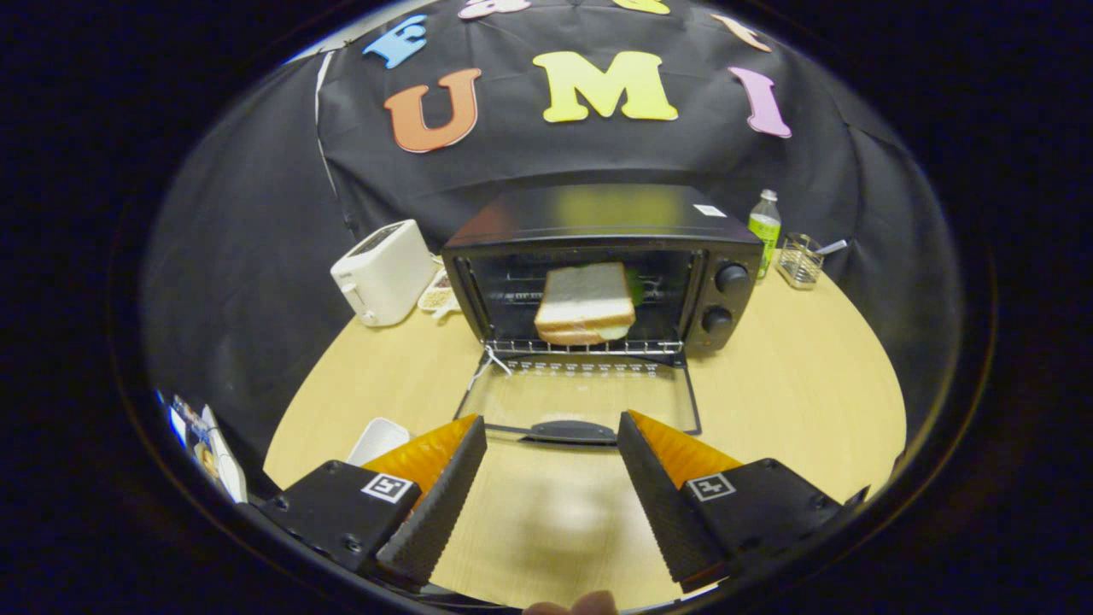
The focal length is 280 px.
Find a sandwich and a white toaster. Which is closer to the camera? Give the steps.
Sandwich: pixel (587, 304), depth ≈ 28.3 cm
White toaster: pixel (382, 272), depth ≈ 40.8 cm
Compare the depths: 28.3 < 40.8
Closer: sandwich
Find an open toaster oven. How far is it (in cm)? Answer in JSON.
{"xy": [604, 213], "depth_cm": 27.2}
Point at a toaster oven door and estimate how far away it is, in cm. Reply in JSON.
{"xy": [581, 395], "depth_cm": 31.7}
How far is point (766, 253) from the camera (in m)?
0.373
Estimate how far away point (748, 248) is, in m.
0.208
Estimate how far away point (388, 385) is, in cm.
35.9
